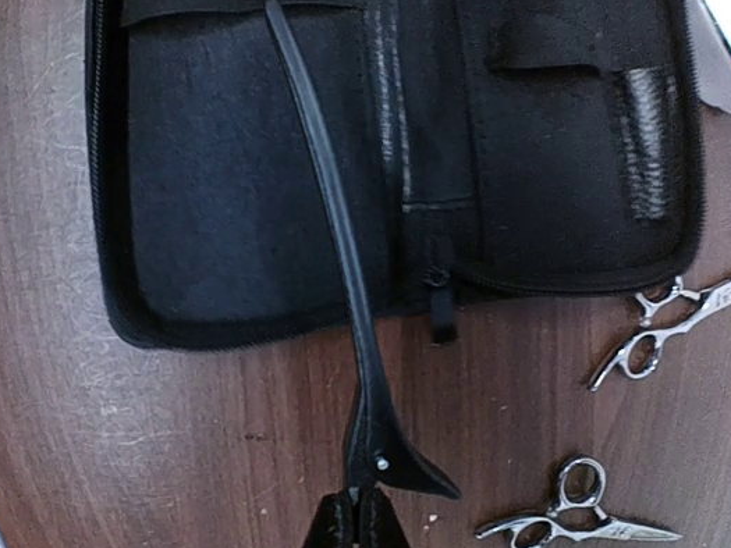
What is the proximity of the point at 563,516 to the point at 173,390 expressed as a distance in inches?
7.36

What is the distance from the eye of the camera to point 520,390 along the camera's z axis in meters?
0.177

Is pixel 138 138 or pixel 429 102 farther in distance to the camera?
pixel 429 102

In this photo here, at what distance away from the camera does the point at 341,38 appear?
12.9cm

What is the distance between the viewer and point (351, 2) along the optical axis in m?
0.128

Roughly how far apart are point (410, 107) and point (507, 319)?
0.277 ft

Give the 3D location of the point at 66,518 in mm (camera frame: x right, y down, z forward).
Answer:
(-116, 97, 143)

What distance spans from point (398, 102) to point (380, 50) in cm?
1.7

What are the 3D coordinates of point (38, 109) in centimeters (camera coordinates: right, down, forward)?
(-10.7, -5.4, 12.2)

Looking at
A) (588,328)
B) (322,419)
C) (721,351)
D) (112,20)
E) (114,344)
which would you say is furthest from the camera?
(721,351)

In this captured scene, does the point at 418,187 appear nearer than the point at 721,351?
Yes

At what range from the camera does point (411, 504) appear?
0.174m

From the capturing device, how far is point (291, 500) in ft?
0.532

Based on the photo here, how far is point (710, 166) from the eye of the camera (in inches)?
7.45

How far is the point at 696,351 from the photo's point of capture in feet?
0.667

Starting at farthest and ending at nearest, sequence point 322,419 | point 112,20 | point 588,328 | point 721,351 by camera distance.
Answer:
point 721,351, point 588,328, point 322,419, point 112,20

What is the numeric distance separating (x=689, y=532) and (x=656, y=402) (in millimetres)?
137

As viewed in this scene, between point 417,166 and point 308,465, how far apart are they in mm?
111

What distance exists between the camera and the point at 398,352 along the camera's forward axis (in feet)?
0.533

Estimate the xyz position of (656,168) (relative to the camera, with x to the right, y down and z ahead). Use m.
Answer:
(0.109, -0.038, 0.150)

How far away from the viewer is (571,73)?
0.480 ft

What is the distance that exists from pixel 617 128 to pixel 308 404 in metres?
0.148
